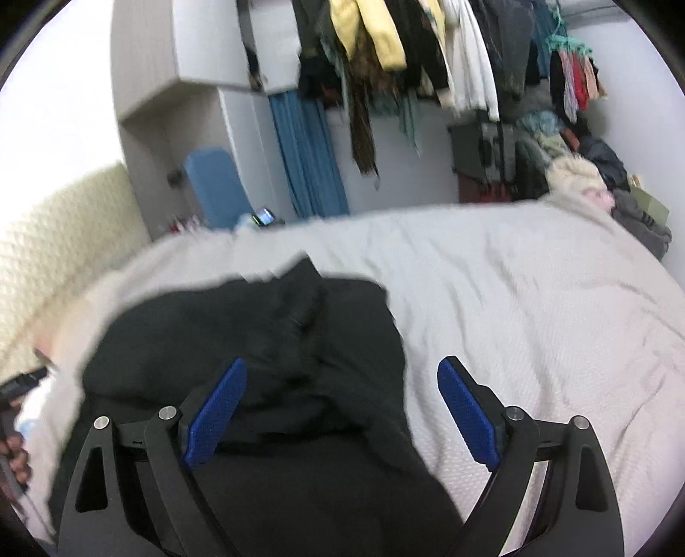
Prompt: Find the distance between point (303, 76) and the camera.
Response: 1.249 metres

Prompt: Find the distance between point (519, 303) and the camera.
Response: 0.349 metres

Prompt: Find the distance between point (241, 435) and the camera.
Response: 0.196 metres

